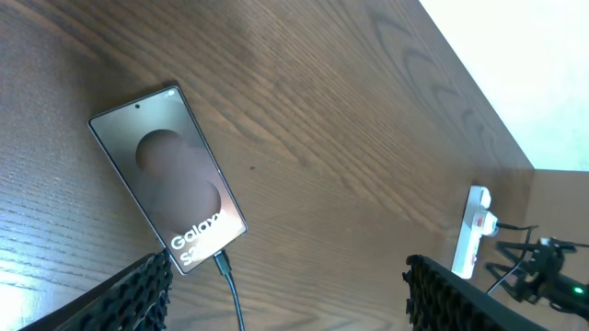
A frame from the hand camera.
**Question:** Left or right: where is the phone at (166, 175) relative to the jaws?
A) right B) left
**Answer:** B

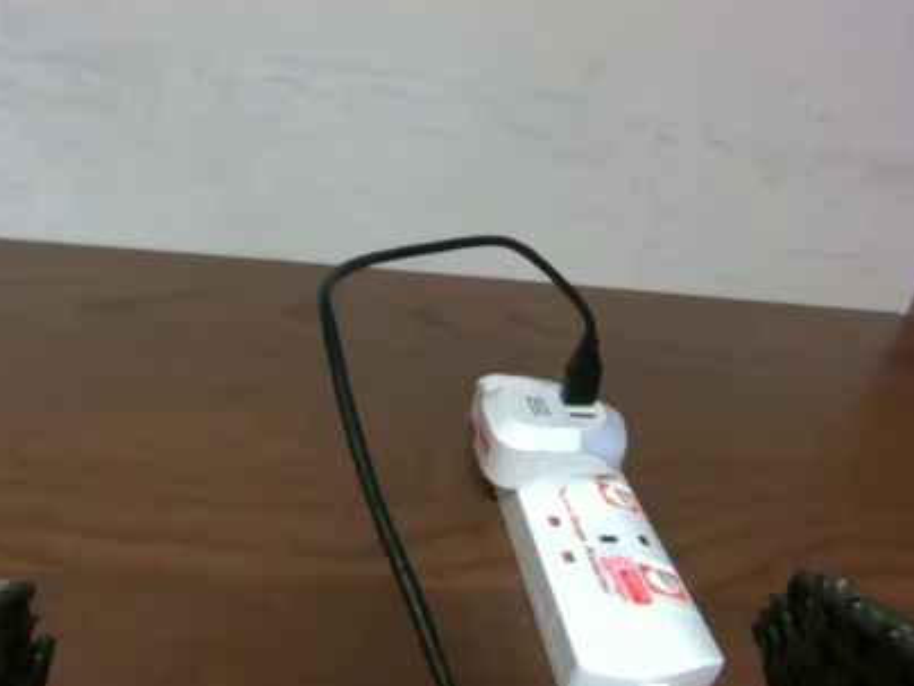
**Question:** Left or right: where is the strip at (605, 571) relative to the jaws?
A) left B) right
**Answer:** B

